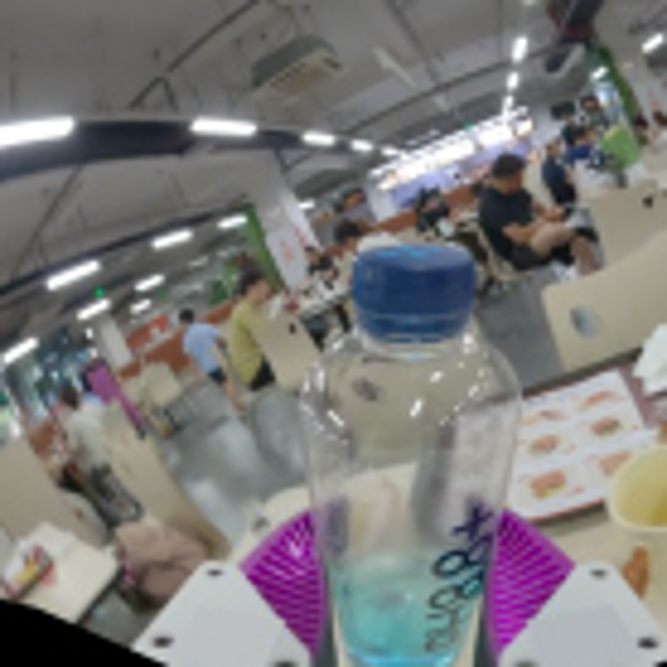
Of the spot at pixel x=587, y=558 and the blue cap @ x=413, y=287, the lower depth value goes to the blue cap @ x=413, y=287.
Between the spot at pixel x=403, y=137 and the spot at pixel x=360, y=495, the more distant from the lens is the spot at pixel x=403, y=137.
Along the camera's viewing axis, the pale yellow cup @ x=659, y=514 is 0.8 feet out.
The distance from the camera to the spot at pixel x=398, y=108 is 21.5 feet.
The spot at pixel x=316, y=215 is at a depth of 24.4 feet.
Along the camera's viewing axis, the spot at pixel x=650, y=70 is 13.3 feet out.
